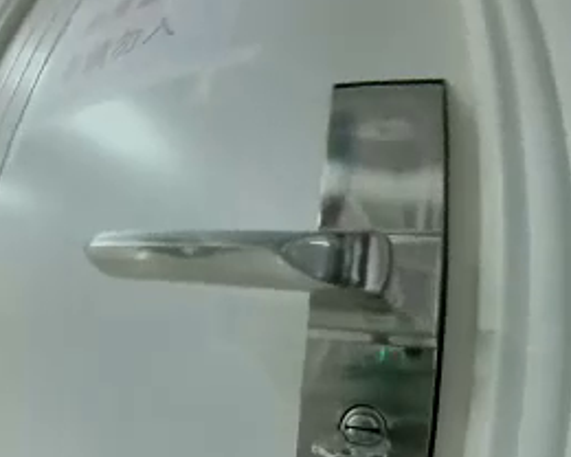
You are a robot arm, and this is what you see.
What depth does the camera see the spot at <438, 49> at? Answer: Around 19.6 cm.
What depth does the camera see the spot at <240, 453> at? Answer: Around 15.6 cm.
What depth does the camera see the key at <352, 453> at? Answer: Around 12.8 cm.
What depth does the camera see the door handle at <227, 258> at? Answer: Around 11.9 cm.
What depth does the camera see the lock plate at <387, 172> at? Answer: Around 17.3 cm.
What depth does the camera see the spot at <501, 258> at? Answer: Around 11.6 cm.
